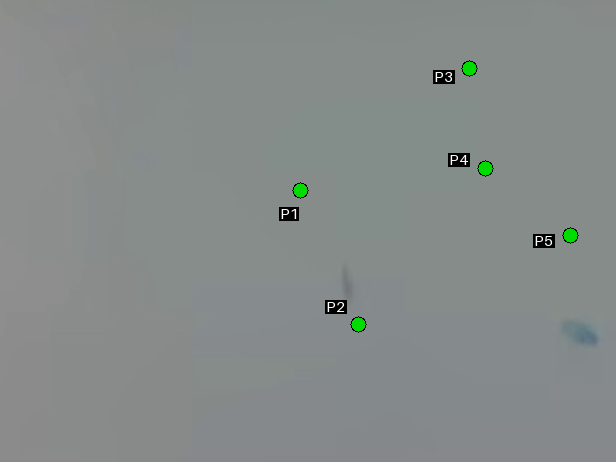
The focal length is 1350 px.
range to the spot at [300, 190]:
461 mm
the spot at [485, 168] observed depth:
465 mm
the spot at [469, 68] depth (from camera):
491 mm
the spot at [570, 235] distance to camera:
450 mm
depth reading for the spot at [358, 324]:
430 mm
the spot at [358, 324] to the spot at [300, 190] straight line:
56 mm
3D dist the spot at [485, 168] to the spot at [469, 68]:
46 mm
